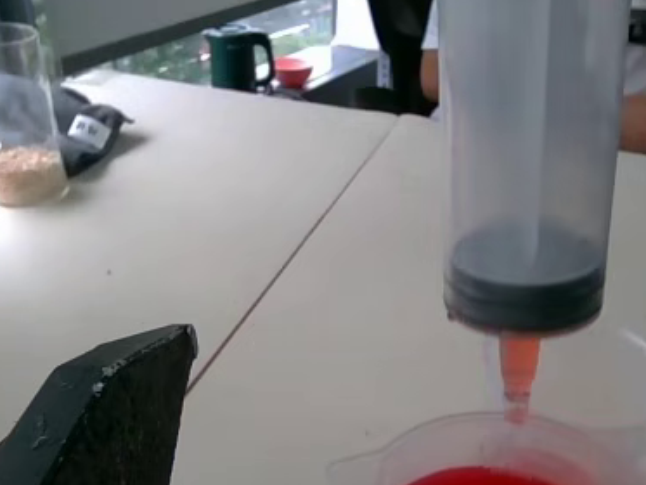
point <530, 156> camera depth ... 12.8 cm
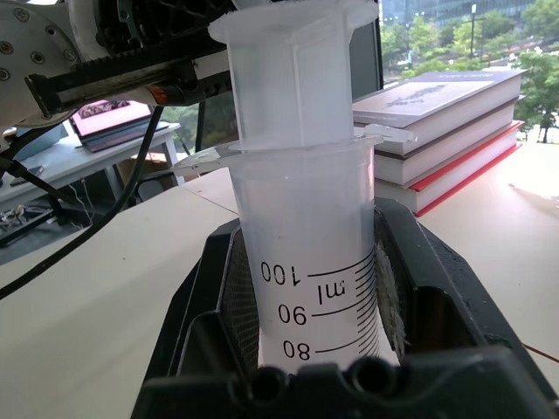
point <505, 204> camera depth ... 37.8 cm
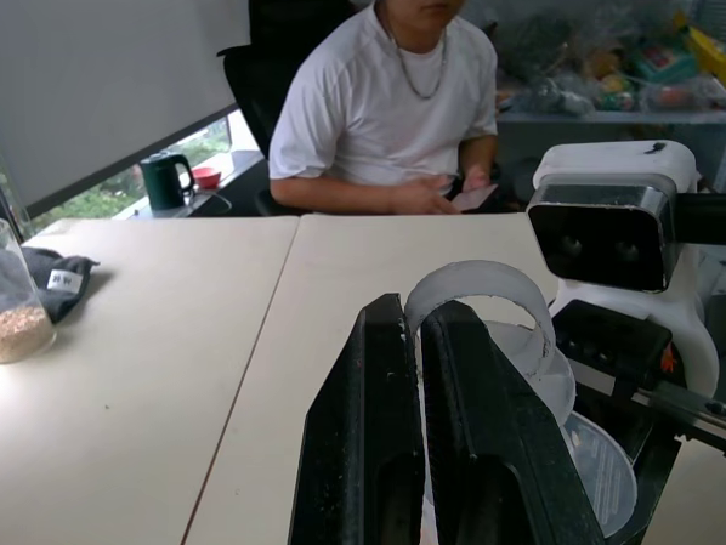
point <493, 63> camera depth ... 103.8 cm
